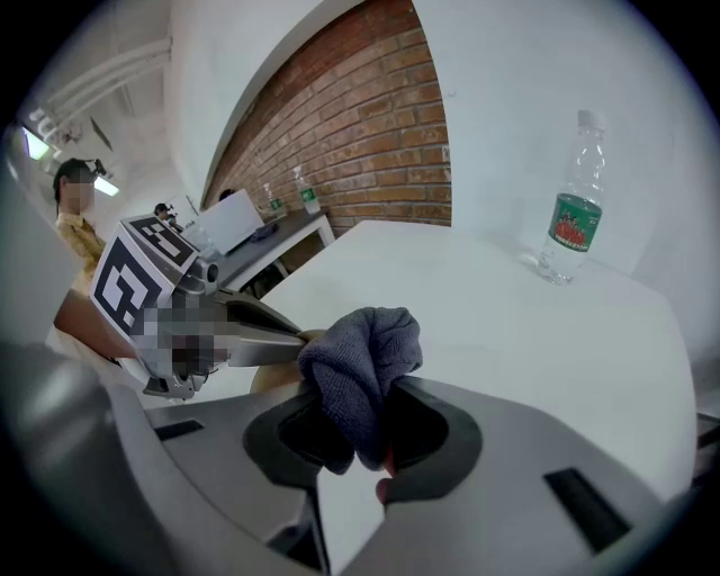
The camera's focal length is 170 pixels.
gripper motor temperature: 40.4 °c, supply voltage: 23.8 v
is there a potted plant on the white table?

no, there isn't

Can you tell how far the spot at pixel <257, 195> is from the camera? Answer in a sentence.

The camera is separated from the spot at pixel <257, 195> by 114.4 centimetres.

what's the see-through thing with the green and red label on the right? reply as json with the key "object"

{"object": "plastic bottle"}

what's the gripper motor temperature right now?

the gripper motor is at 40.4 °c.

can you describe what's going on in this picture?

a gripper is holding a bunched-up dark grey-blue cloth over a white table, with another device with black and white square markers on it close by on the left. a clear plastic bottle with a green label stands on the table, and there's a brick section of wall behind. a person in a yellow top and another table with more bottles are in the background.

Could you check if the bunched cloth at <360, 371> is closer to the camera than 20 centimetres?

yes

